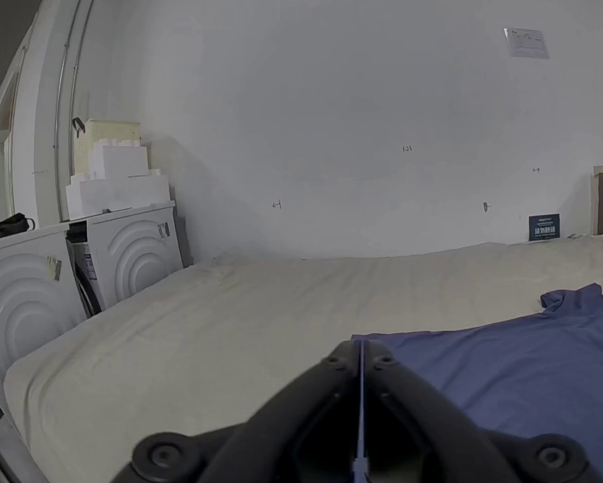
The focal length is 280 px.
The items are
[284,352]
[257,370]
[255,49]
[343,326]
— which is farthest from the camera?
[255,49]

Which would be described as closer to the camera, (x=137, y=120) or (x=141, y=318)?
(x=141, y=318)

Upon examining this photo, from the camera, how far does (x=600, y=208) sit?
0.70 metres

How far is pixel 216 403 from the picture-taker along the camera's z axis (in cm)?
42.4

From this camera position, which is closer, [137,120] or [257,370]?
[257,370]

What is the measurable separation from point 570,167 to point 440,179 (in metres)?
0.67

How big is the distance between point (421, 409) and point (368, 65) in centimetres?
131.9

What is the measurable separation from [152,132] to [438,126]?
167.9 centimetres

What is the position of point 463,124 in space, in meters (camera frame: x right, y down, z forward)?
(0.679, -0.504, 0.967)

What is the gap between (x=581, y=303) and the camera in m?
0.39

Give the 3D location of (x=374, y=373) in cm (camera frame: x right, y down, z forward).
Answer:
(2.2, 4.4, 8.2)

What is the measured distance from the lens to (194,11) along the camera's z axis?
4.240 feet

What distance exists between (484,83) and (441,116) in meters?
0.27

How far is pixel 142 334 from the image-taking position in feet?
2.23

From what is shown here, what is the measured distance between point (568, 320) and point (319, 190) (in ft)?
3.57

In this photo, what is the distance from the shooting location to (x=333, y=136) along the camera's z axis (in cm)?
118.3

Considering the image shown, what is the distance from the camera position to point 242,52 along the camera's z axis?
1241 mm

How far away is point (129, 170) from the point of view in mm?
1198

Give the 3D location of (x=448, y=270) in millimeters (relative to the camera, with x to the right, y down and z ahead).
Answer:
(490, 105, 835)

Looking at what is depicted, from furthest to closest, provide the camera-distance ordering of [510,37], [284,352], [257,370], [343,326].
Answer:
[510,37], [343,326], [284,352], [257,370]

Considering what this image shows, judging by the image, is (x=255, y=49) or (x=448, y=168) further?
(x=255, y=49)

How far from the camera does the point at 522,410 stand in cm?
25.7

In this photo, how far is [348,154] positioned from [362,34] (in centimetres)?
59.2
